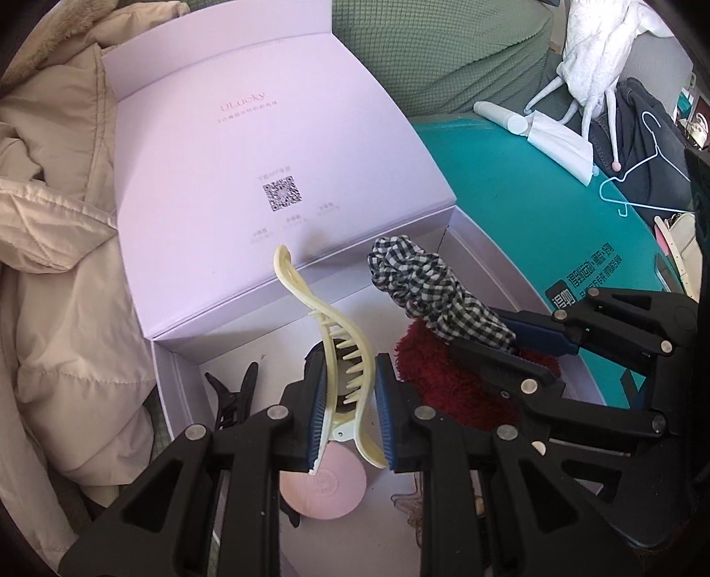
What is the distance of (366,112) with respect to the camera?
18.4cm

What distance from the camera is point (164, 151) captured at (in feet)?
0.486

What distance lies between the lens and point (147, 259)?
0.138 metres

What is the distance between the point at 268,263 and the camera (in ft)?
0.508

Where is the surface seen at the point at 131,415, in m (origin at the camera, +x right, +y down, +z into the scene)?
(-0.166, 0.096, 0.140)

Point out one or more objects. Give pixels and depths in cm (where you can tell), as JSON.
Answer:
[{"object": "box lid", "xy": [266, 177], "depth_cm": 16.1}, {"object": "beige padded coat", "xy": [58, 266]}, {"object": "cream banana hair clip", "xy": [329, 328], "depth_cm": 12.3}, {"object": "gingham scrunchie", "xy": [417, 284], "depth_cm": 13.9}, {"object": "open lilac box", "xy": [169, 368], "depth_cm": 15.3}, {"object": "pink round case", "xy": [324, 493], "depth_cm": 15.0}]

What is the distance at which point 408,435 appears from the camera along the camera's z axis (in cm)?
7.0

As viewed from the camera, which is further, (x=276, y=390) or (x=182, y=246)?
(x=276, y=390)

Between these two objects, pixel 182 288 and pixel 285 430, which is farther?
pixel 182 288

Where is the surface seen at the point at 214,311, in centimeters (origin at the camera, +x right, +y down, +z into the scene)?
(-8.0, 1.3, 14.7)

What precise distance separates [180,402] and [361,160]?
213mm

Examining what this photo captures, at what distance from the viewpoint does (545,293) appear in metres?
0.235

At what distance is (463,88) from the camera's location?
0.428 metres

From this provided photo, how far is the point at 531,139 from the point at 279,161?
0.489 metres

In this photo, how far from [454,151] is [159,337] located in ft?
1.376

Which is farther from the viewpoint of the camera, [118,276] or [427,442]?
[118,276]

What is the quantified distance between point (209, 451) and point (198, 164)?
17.3 centimetres

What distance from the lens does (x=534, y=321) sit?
126 millimetres
